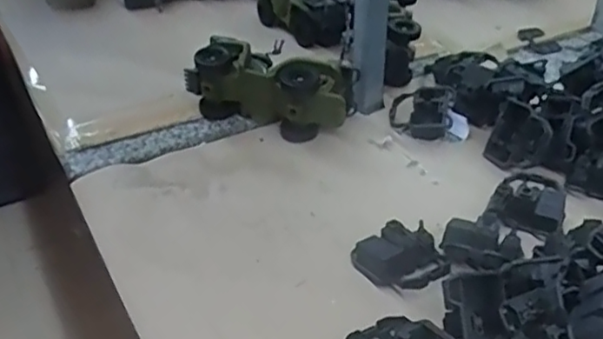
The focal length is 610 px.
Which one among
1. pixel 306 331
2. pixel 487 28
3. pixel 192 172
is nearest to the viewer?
pixel 306 331

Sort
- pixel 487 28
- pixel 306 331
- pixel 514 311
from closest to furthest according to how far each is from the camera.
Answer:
1. pixel 514 311
2. pixel 306 331
3. pixel 487 28

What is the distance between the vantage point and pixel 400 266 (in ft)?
1.660

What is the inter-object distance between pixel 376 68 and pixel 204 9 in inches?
20.07

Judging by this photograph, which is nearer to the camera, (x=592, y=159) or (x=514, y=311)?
(x=514, y=311)

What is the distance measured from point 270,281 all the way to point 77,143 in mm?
320

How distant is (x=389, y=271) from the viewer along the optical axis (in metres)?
0.498

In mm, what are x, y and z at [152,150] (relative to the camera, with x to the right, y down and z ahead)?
(-173, -22, 707)

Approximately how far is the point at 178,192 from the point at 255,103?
16.9 cm

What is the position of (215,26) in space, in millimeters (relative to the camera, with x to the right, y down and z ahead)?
(-158, -264, 1121)

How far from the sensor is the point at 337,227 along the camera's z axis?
58.6 centimetres

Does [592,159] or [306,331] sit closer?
[306,331]

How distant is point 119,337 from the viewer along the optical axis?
157.6 cm

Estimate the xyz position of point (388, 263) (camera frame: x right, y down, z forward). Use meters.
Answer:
(0.072, 0.077, 0.498)

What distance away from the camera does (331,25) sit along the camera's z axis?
0.916 m

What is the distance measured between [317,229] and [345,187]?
80 millimetres

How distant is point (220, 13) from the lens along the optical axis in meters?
1.133

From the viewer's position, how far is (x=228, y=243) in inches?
22.31

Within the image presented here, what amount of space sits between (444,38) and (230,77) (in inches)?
15.19

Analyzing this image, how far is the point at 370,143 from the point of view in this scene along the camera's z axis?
715mm

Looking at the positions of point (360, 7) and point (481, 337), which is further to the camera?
point (360, 7)

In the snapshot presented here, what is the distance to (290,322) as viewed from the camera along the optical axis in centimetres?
48.1

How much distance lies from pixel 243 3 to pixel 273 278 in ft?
2.380
